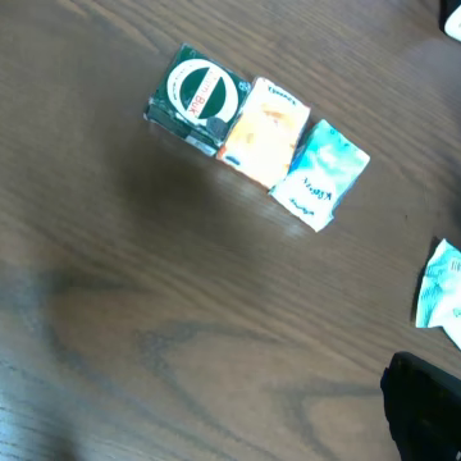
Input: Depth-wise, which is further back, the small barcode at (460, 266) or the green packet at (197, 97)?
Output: The small barcode.
